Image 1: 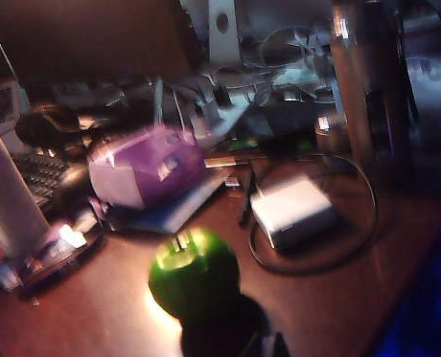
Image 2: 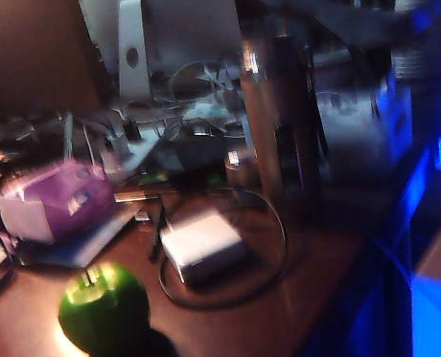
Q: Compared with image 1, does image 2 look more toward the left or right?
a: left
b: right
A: b
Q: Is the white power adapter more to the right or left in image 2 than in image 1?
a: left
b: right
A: a
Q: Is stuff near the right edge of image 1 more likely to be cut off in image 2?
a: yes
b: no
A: b
